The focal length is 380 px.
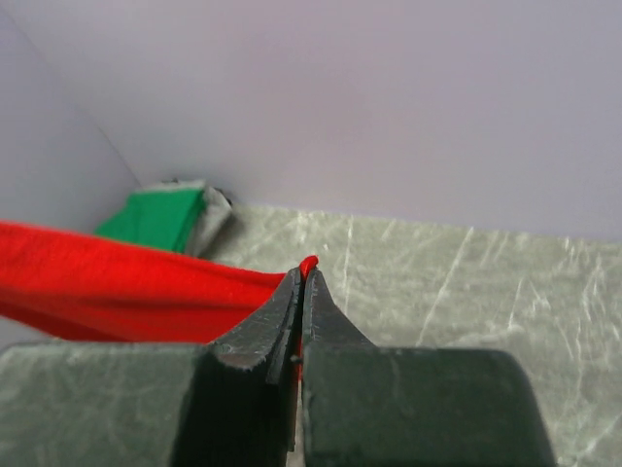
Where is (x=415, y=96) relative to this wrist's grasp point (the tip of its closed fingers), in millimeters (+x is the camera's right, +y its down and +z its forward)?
(151, -221, 423)

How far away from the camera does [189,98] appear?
28.40 inches

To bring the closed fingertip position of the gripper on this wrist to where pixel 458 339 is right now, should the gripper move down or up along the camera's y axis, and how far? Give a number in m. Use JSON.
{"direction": "down", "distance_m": 0.154}

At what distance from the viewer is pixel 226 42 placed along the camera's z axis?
1.972 ft

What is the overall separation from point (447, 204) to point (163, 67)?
1.891 ft

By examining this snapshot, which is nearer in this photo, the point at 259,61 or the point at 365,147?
the point at 259,61

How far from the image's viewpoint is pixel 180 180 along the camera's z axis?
3.053ft

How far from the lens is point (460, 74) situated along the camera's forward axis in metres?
0.52

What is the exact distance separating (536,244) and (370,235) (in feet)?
1.00

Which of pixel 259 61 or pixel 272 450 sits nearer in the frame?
pixel 272 450

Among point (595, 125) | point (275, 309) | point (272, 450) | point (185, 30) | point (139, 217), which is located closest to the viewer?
point (272, 450)

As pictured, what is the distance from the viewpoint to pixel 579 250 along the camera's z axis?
663mm

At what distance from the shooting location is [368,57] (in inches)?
21.58

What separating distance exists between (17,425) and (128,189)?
107.5cm

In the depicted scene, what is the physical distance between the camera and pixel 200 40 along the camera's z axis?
2.011 ft

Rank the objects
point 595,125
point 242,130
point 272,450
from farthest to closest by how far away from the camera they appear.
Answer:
1. point 242,130
2. point 595,125
3. point 272,450

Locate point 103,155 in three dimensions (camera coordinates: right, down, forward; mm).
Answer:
(-514, -183, 906)

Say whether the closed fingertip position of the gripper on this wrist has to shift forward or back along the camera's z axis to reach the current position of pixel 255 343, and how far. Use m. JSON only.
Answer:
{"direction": "back", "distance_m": 0.070}

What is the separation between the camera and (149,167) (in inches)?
37.15

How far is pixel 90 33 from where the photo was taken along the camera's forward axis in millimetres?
673

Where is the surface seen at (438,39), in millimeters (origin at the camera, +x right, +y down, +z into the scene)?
(157, -252, 497)

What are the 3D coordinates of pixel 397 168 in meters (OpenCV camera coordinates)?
(0.144, -0.114, 0.692)

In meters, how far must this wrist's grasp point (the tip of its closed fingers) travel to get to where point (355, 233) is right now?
0.65

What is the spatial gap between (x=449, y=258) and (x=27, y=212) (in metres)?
0.83

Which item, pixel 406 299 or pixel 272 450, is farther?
pixel 406 299

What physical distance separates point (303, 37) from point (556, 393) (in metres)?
0.63

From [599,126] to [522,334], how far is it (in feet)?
1.05
